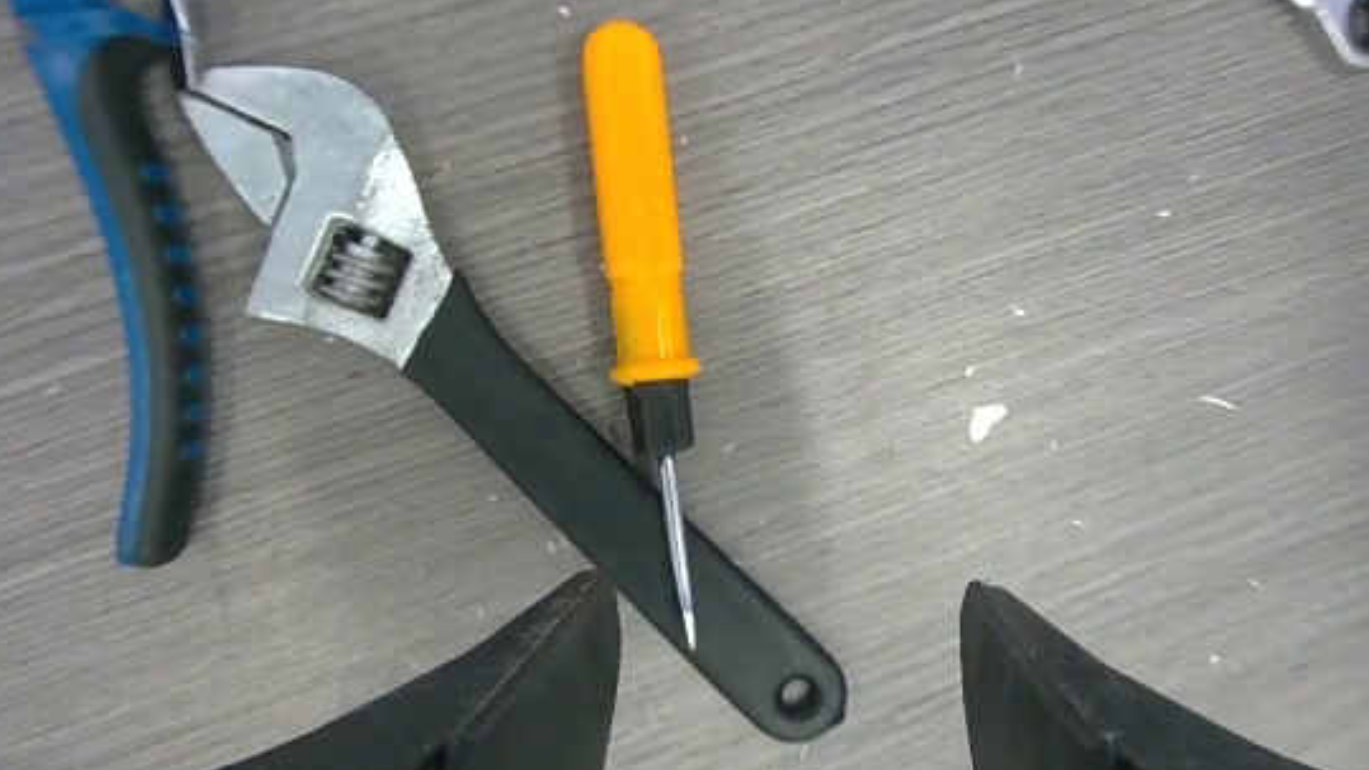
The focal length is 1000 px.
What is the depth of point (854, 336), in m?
0.234
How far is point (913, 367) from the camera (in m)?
0.238
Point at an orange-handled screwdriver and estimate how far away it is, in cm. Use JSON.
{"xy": [641, 199], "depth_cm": 20.3}
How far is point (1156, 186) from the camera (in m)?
0.244
